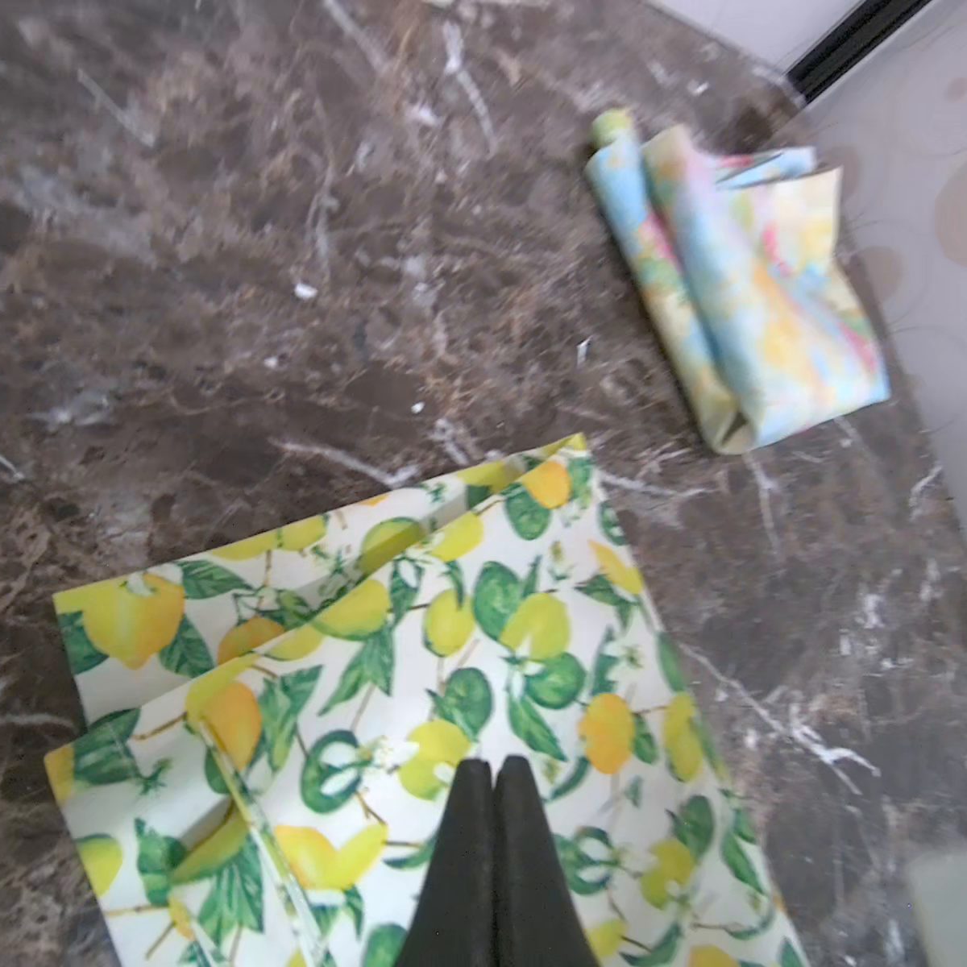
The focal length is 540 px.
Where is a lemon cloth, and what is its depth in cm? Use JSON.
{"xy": [295, 670], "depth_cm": 14.5}
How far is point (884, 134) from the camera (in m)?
0.546
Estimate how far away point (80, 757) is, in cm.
12.3
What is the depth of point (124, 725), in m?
0.129
